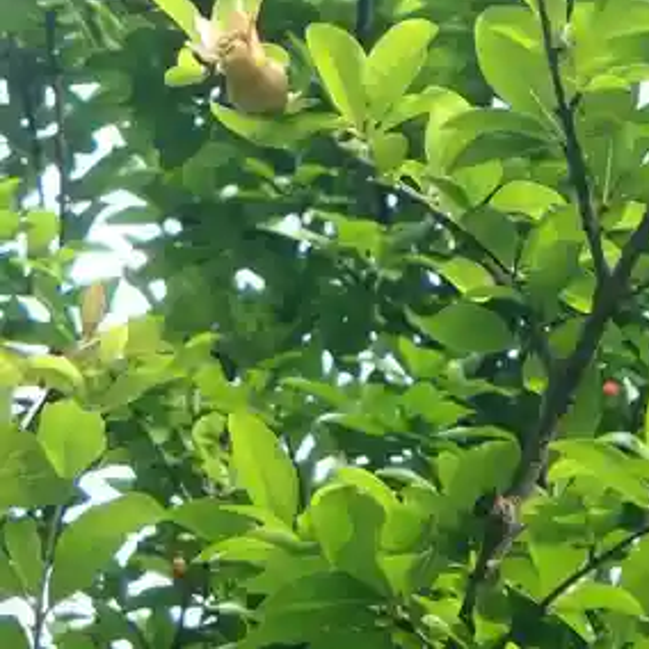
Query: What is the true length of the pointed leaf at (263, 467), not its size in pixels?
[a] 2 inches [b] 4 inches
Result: a
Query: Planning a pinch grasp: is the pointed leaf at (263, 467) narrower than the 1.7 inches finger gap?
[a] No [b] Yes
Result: b
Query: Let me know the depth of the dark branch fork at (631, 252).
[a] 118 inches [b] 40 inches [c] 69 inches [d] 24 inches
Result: b
